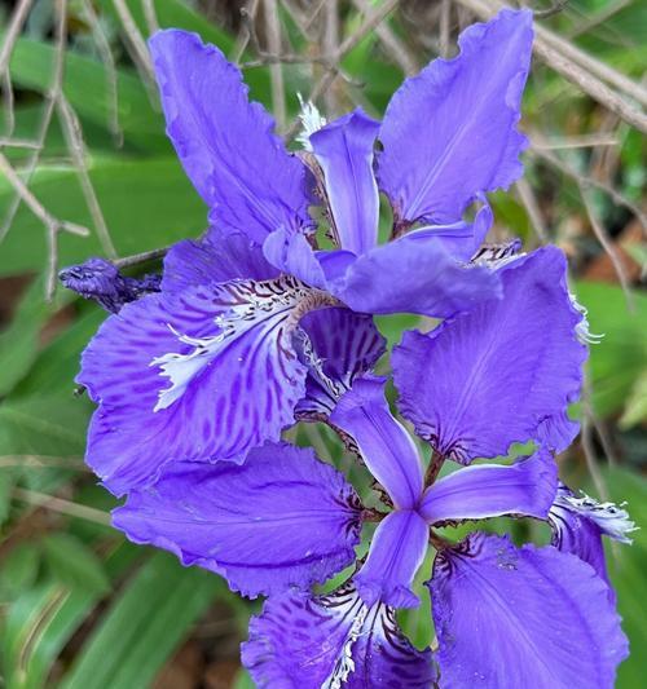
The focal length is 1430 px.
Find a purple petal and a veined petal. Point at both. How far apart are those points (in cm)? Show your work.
Purple petal: at (250, 519), depth ~ 28.6 cm
Veined petal: at (194, 378), depth ~ 28.0 cm
Offset in the image plane ~ 3.0 cm
Depth offset = 28.6 - 28.0 = 0.6 cm
Total distance = sqrt(offset in the image plane**2 + depth offset**2) = sqrt(3.0**2 + 0.6**2) = 3.1 cm
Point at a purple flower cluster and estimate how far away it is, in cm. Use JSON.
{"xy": [317, 367], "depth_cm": 29.9}
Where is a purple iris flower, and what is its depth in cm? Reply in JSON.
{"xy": [475, 573], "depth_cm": 29.5}
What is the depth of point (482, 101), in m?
0.29
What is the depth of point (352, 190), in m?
0.30
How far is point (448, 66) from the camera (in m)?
0.29
